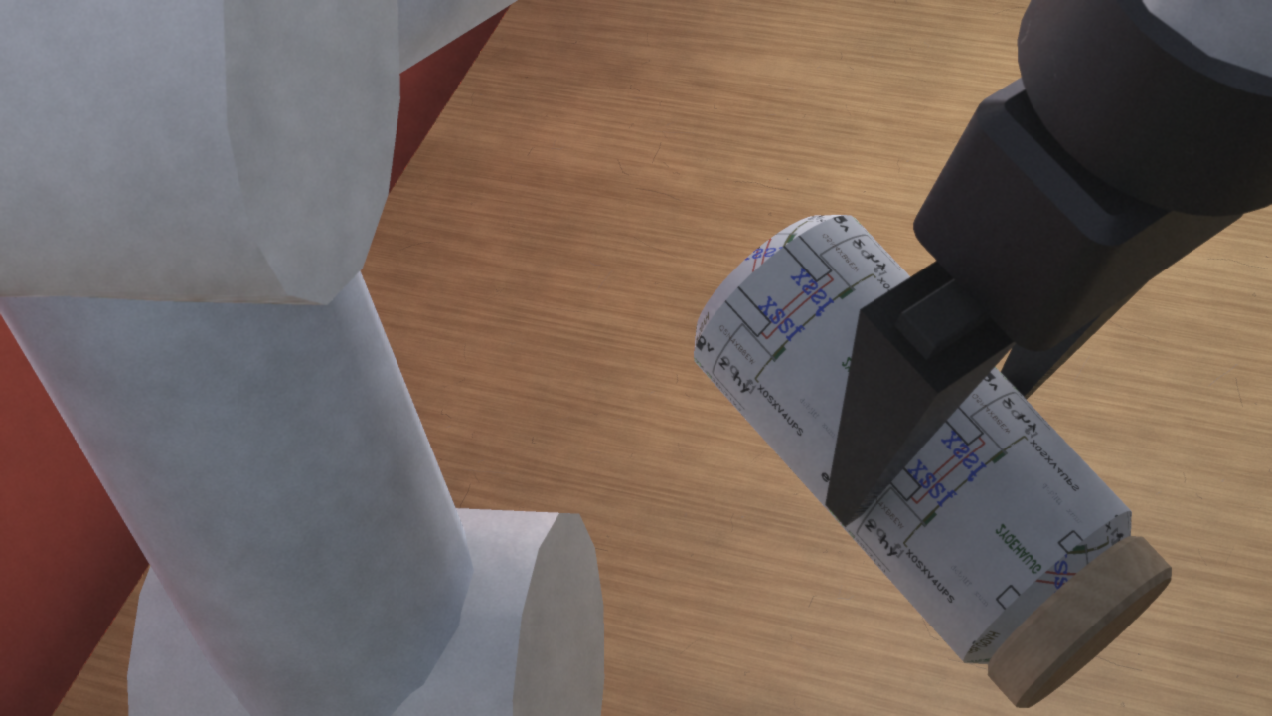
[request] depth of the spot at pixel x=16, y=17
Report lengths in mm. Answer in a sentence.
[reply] The camera is separated from the spot at pixel x=16, y=17 by 491mm.
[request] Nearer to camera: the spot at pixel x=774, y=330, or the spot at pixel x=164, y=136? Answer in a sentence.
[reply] Looking at the spot at pixel x=774, y=330 and the spot at pixel x=164, y=136, what sits nearer the lens is the spot at pixel x=164, y=136.
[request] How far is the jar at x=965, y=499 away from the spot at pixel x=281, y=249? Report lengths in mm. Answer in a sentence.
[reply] The distance from the jar at x=965, y=499 to the spot at pixel x=281, y=249 is 218mm.
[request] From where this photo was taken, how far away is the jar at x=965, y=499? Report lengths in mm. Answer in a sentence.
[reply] The camera depth at the jar at x=965, y=499 is 650mm.
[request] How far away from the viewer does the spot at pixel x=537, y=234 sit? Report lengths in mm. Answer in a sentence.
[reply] By my estimate, the spot at pixel x=537, y=234 is 1135mm from the camera.
